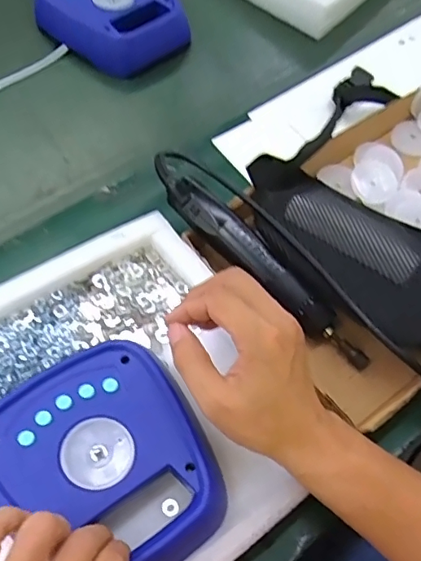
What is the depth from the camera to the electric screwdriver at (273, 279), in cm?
48.5
